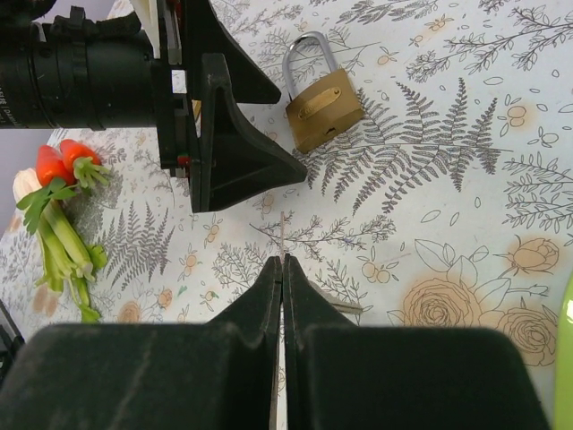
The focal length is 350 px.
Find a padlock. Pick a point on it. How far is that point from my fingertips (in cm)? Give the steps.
Where the fingertips would meet: pixel (283, 264), depth ≈ 14.9 cm
Padlock: pixel (327, 107), depth ≈ 26.1 cm
Forward = object depth - fingertip depth = 26.1 - 14.9 = 11.2 cm
Right of the fingertips ≈ 3.1 cm
Down from the fingertips ≈ -10.1 cm
Straight-line distance = √(forward² + right² + down²) = √(11.2² + 3.1² + (-10.1)²) = 15.4 cm
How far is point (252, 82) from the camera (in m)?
0.286
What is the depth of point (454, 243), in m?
0.198
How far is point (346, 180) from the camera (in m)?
0.251
